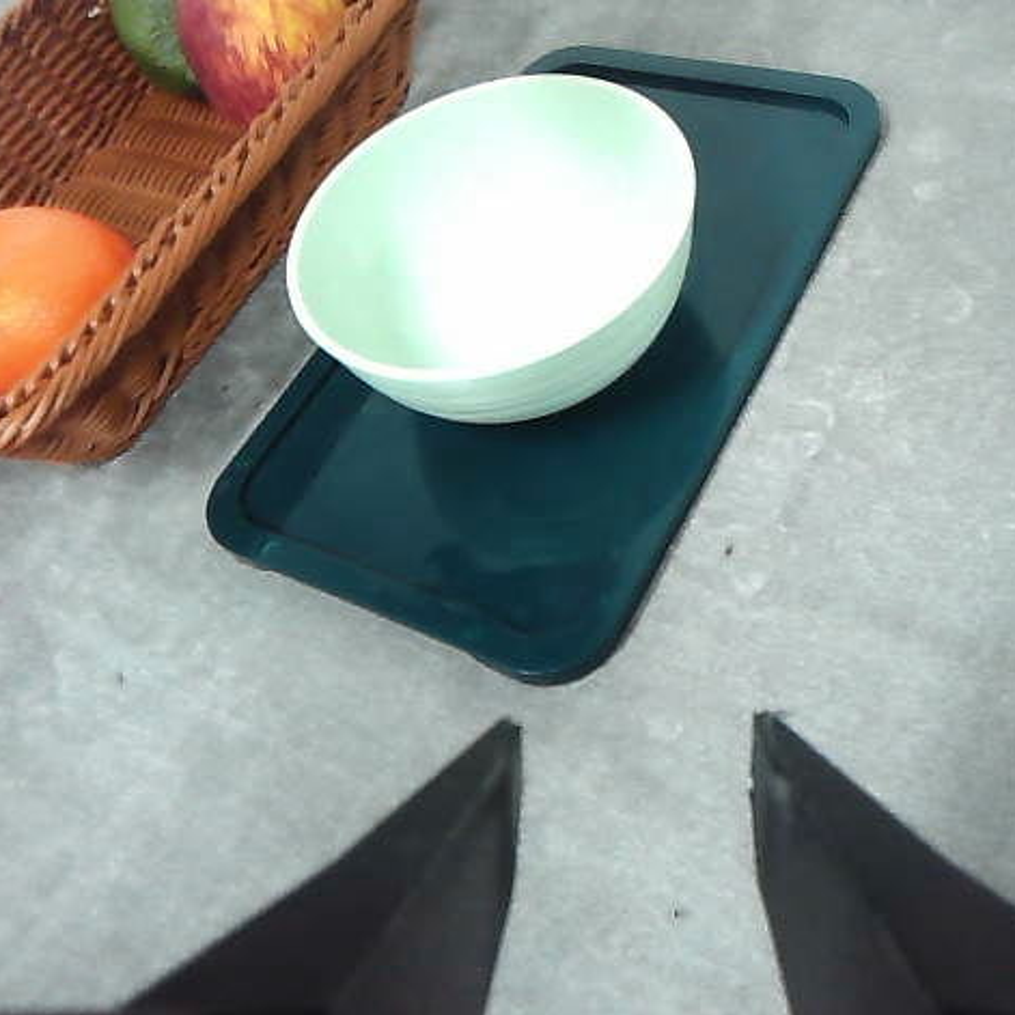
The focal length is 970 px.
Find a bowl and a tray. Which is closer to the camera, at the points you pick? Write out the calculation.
Bowl: pixel (490, 242), depth ≈ 36.3 cm
Tray: pixel (552, 520), depth ≈ 31.8 cm
Comparison: 31.8 < 36.3
Closer: tray
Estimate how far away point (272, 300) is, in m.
0.406
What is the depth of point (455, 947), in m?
0.092
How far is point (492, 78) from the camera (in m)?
0.453
